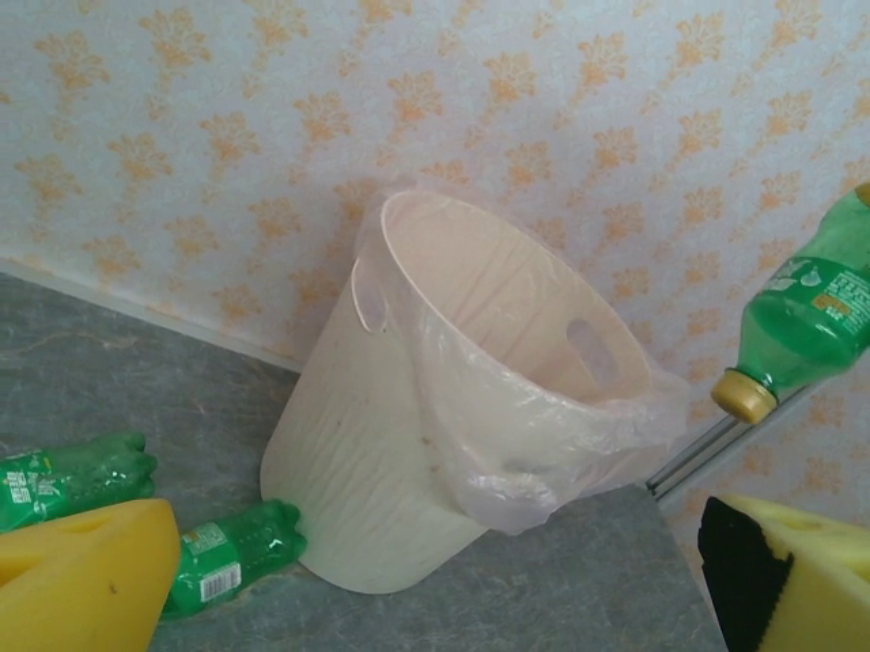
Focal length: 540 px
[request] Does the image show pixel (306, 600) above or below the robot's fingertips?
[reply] below
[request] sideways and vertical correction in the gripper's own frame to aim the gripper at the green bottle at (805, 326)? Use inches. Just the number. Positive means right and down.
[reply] [7.8, 2.0]
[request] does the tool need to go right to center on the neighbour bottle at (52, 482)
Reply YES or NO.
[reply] NO
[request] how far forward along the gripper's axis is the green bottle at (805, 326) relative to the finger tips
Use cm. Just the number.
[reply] 19.1
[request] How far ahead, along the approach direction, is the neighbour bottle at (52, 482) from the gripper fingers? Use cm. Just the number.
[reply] 21.1
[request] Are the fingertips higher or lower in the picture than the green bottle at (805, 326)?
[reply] lower
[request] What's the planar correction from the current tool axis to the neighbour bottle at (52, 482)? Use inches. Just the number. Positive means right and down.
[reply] [-10.5, 7.3]
